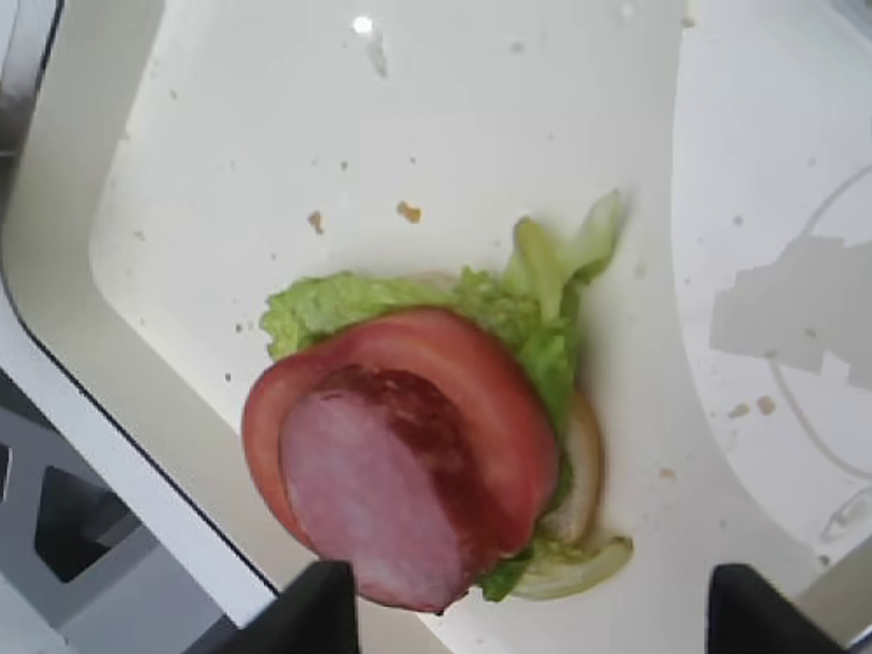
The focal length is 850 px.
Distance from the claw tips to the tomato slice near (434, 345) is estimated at 85 millimeters.
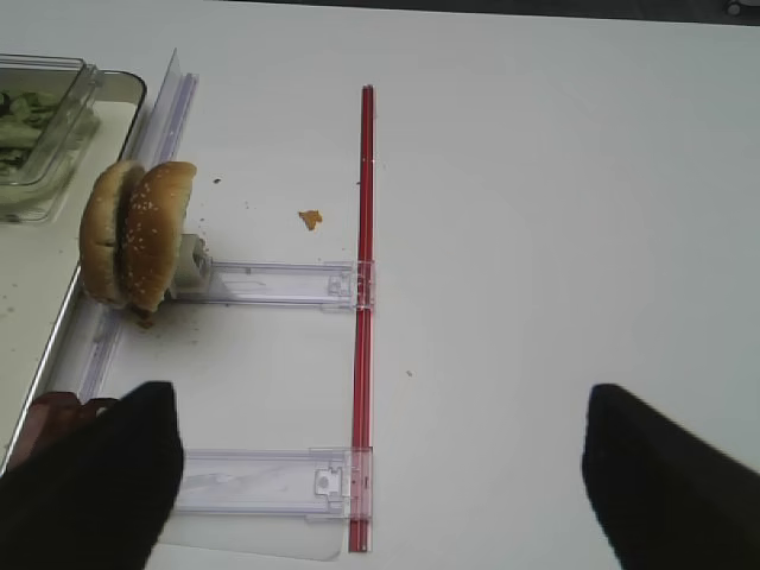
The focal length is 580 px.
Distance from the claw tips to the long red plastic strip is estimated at 260 millimeters.
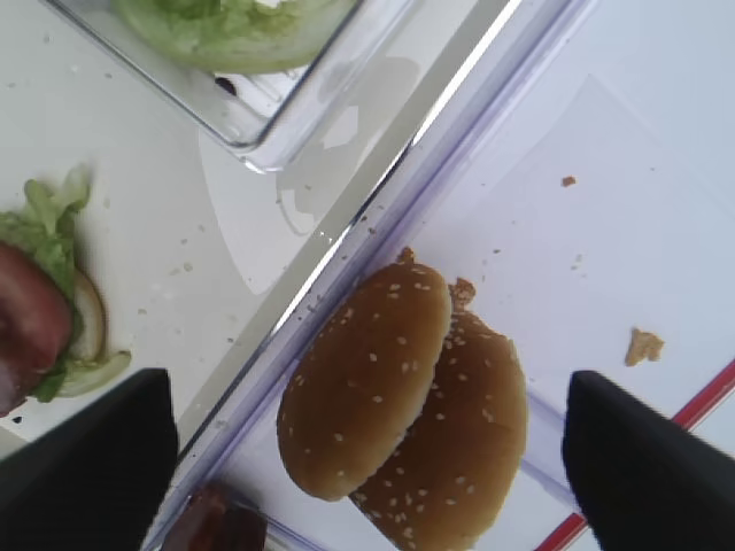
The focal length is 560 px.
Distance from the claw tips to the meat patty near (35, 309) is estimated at 164 millimeters.
